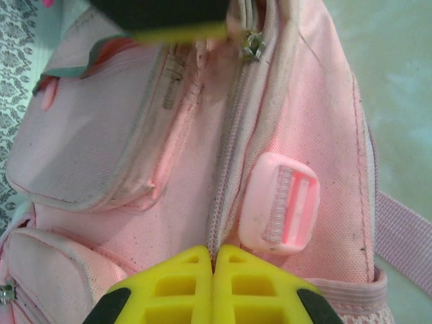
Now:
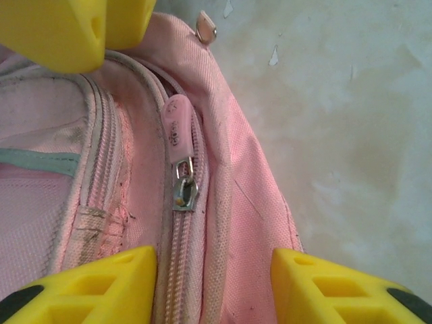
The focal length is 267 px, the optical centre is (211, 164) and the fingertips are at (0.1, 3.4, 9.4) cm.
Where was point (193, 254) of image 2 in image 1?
[254, 89]
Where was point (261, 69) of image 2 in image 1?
out of view
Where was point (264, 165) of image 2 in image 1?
[335, 39]
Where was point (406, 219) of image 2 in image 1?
out of view
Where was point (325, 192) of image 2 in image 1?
[399, 81]
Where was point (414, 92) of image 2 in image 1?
out of view
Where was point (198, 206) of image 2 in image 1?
[264, 57]
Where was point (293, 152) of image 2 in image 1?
[370, 47]
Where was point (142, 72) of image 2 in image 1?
out of view
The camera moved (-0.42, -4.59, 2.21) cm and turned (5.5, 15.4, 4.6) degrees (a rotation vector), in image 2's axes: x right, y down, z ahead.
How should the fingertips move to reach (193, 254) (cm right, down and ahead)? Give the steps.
Match in image 1: (254, 89)
Lens distortion: small
Corrected for the turn = (254, 89) rotated by (-5.5, -15.4, -4.6) degrees = (177, 116)
Shift in y = 116 - 254 = -138 px
Pixels from centre = 116 - 164 = -48 px
Depth = (focal length * move down - pixels from centre * move ahead) / shift = (267 * (-4.59) - (-48) * 2.21) / (-138) = (-1225.53 - (-106.08)) / (-138) = -1119.45 / (-138) = 8.1 cm
Right of the camera = (x - centre x) * depth / focal length = (193 - 211) * 8.1 / 267 = -0.5 cm
Down from the camera = (y - centre y) * depth / focal length = (254 - 164) * 8.1 / 267 = 2.7 cm
From the fingertips = (right, down, depth) - fingertips = (-0.5, 2.7, 8.1) - (0.1, 3.4, 9.4) = (-0.6, -0.7, -1.3) cm
Would closing now pinch that exact spot? maybe
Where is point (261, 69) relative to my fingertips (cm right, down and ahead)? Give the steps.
Match in image 1: out of view, so can't triangulate
Depth by eye ~ 15.5 cm
Right of the camera = (x - centre x) * depth / focal length = (261 - 211) * 15.5 / 267 = 2.9 cm
Down from the camera = (y - centre y) * depth / focal length = (69 - 164) * 15.5 / 267 = -5.5 cm
From the fingertips = (right, down, depth) - fingertips = (2.9, -5.5, 15.5) - (0.1, 3.4, 9.4) = (2.8, -8.9, 6.1) cm
Would closing now pinch that exact spot? no
